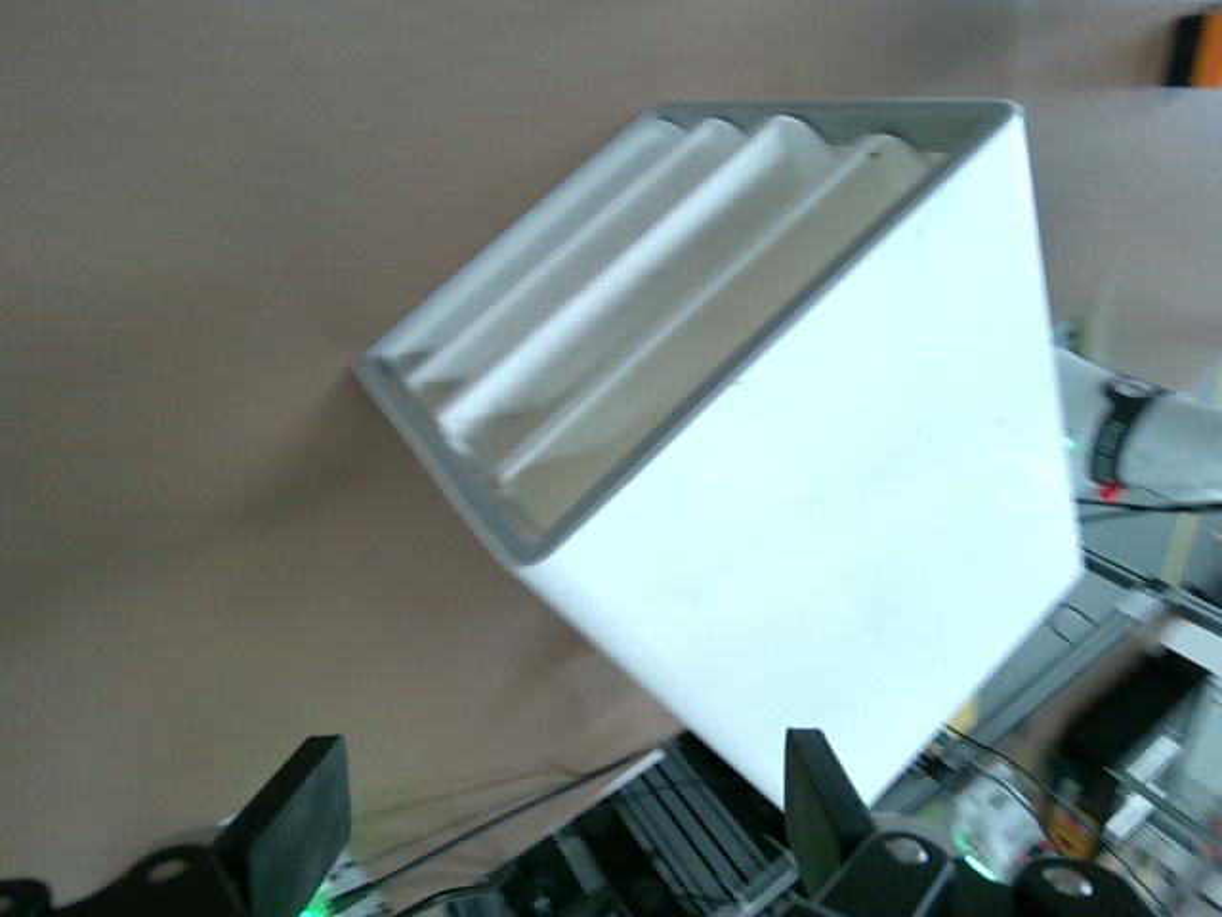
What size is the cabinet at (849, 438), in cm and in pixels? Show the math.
Real span ≈ 43.0 cm
Edge pixels: (601, 152), (1023, 639)
Span in pixels = √((1023 - 601)² + (639 - 152)²) = 644 px
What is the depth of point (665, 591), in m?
0.302
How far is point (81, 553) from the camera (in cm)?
45.0
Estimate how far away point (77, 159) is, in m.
0.377
